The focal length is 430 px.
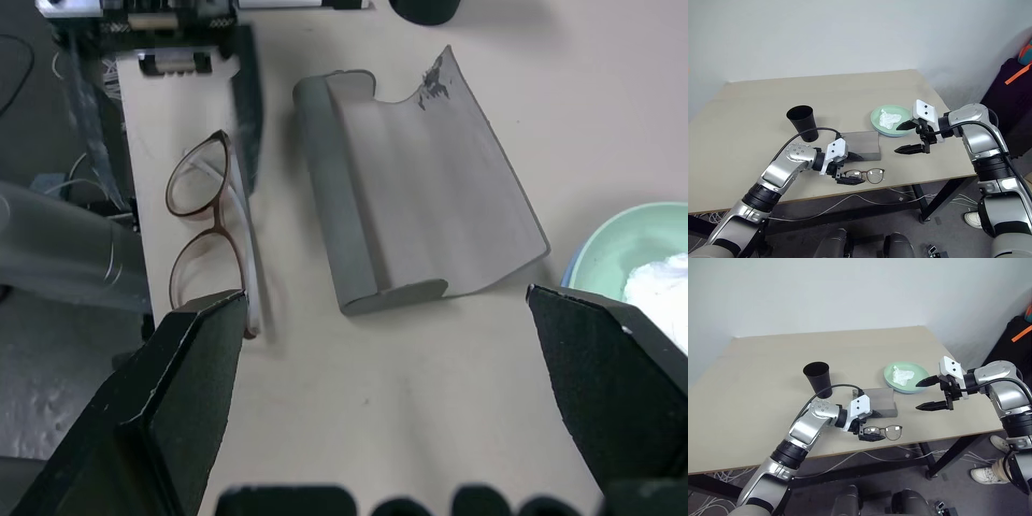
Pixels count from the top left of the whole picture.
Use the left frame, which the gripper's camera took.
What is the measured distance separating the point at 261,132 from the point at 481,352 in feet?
0.546

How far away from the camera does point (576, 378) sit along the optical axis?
0.083m

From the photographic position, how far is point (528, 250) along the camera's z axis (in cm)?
22.9

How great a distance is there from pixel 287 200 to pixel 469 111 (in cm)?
13.3

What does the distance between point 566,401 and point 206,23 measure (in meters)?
0.198

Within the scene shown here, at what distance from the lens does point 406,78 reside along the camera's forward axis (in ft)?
1.033

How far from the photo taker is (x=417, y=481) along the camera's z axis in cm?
20.7

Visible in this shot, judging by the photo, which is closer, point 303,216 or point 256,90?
point 256,90

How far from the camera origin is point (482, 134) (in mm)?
267

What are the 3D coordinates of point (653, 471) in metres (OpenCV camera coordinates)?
(0.048, 0.032, 0.064)

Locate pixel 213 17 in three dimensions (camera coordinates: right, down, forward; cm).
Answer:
(-5.6, -10.7, 18.5)

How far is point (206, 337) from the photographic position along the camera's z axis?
79 millimetres

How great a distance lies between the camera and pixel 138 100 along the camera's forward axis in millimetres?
274

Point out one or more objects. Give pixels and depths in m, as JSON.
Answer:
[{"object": "grey case", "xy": [418, 193], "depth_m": 0.266}]

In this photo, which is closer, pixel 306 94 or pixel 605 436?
pixel 605 436

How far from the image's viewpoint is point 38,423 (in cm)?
83.3

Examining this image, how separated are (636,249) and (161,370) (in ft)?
0.907

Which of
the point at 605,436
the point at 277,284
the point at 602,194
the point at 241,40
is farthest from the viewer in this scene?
the point at 602,194
